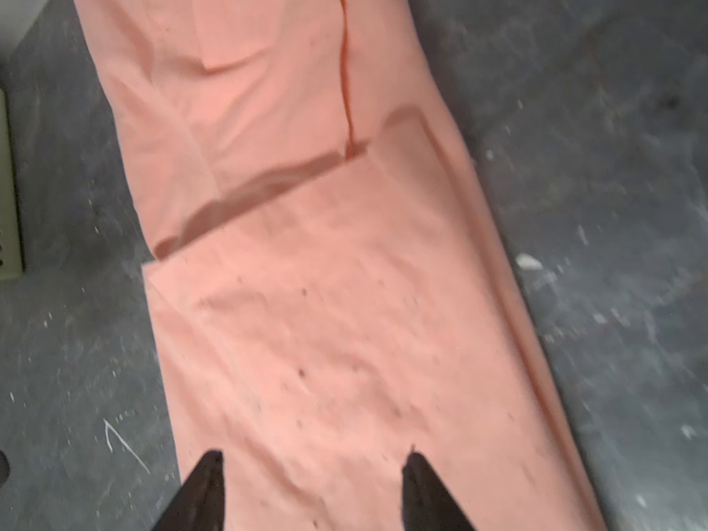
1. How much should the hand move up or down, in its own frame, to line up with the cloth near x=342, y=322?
1.9 inches down
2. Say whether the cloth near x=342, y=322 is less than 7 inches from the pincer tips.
yes
